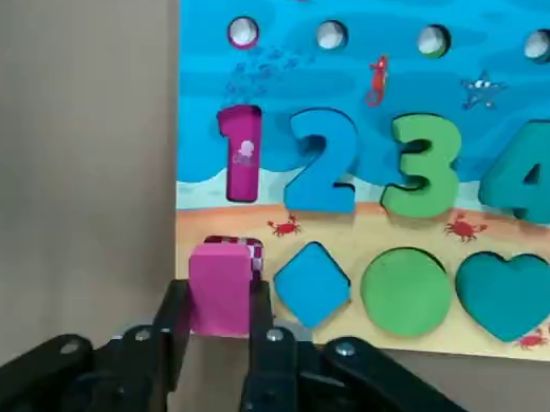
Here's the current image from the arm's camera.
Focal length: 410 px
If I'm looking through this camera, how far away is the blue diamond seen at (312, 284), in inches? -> 6.5
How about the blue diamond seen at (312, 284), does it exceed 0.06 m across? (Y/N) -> N.
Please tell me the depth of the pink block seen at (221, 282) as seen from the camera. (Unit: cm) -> 14.8
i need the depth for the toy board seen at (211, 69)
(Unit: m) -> 0.157
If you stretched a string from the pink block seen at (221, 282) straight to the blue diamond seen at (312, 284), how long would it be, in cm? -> 4.0
